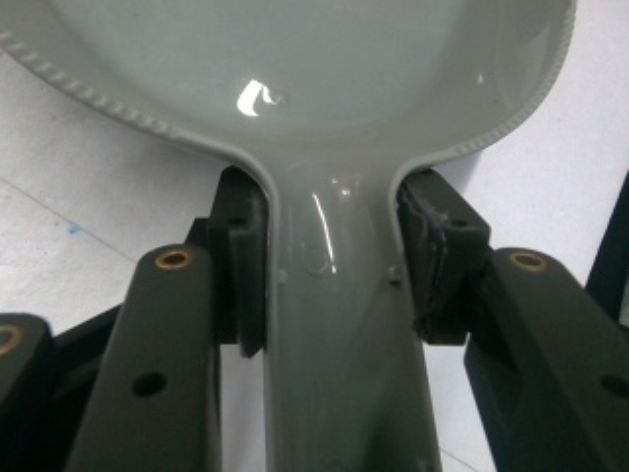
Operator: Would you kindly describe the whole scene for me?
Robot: A glossy grey object with a wide, shallow bowl-like part and a long handle-like part is seen up close. Dark gripper jaws sit on either side of its narrow part. The surface beneath is whitish, with a thin line and a small blue mark on it.
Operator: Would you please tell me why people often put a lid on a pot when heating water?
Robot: A lid keeps heat and steam in, so the water boils sooner.
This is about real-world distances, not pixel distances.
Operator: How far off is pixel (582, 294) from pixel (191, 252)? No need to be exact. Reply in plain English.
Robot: About 3 inches apart.
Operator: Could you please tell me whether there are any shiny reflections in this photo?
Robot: Yes, there are bright white highlights where light reflects off the glossy grey surface.
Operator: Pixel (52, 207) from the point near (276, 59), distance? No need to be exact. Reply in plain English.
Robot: Around 3 inches, point to point.
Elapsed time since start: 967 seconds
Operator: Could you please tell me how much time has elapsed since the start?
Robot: 967 seconds have elapsed since the start.
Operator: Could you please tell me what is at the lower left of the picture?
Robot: It is part of a dark gripper, with brass-coloured rings set around some of its holes.
